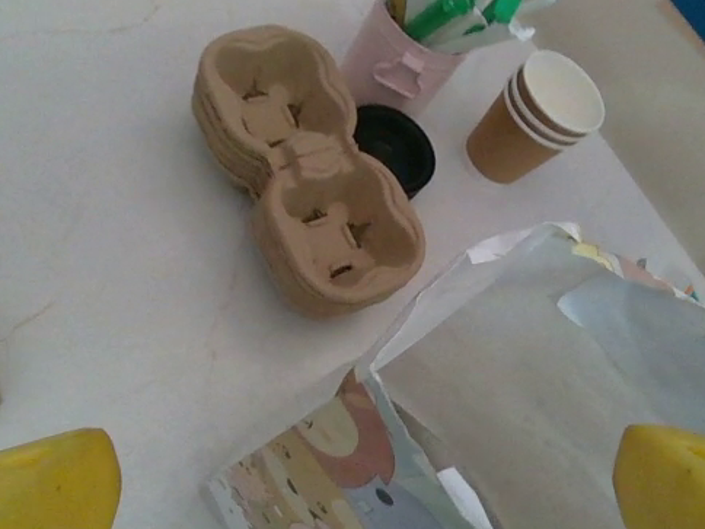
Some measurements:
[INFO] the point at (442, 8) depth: 38.0 cm
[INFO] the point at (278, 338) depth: 41.8 cm
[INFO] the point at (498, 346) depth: 27.7 cm
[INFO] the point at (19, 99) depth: 41.3 cm
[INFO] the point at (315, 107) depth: 43.8 cm
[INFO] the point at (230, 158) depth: 39.6 cm
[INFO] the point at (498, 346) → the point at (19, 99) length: 37.7 cm
